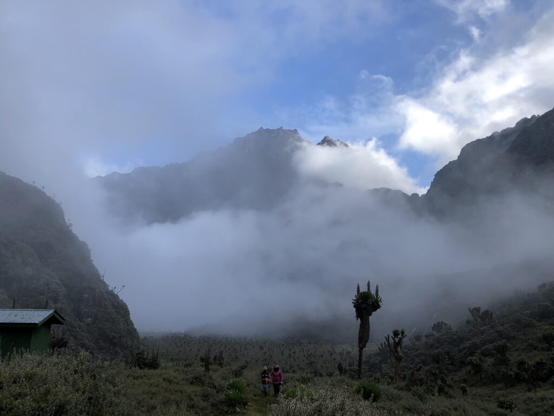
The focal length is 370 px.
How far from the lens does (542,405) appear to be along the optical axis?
2044 centimetres

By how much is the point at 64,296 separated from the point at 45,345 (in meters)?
64.8

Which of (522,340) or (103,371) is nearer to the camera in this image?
(103,371)

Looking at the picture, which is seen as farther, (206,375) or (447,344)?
(447,344)

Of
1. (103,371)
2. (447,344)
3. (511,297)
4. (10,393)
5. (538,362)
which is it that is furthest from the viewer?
(511,297)

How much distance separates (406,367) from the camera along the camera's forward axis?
4494 centimetres

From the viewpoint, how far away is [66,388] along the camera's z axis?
9266mm

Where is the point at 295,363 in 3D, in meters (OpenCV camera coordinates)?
(3.15, 26.93, 63.91)

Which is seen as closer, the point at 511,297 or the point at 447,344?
the point at 447,344

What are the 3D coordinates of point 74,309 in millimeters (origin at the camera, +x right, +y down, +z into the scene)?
(-41782, 20863, 76062)

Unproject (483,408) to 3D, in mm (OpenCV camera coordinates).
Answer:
(10652, 10345, 18984)

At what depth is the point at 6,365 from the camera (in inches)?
400

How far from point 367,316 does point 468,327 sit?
31.2 metres

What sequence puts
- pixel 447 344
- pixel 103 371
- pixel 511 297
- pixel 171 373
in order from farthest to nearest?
pixel 511 297 > pixel 447 344 > pixel 171 373 > pixel 103 371

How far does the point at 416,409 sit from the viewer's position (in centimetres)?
1623

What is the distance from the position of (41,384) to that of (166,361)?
4428cm

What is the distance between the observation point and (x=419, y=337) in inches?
2452

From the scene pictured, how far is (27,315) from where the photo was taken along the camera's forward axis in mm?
17656

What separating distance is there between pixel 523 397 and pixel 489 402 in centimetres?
225

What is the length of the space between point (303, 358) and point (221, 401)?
59.0 m

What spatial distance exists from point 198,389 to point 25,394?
1004 centimetres

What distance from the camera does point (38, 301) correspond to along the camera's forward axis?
6769 centimetres

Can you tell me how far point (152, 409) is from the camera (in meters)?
13.2
